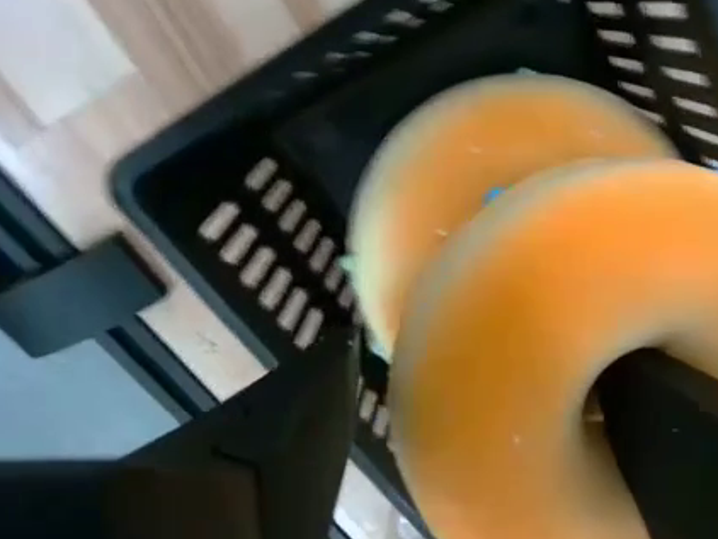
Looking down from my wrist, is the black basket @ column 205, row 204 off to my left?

yep

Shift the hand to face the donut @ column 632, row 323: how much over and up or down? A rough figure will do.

The in-plane displacement between the gripper axis and the donut @ column 632, row 323 amounts to 21 millimeters right and 17 millimeters up.

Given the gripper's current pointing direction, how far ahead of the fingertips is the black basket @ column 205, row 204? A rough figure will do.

Projected onto the approach axis, the distance from the fingertips to the black basket @ column 205, row 204 comes to 19 millimeters.

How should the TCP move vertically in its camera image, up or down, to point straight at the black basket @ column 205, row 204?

Pointing the TCP at the black basket @ column 205, row 204 means moving it in the image up.

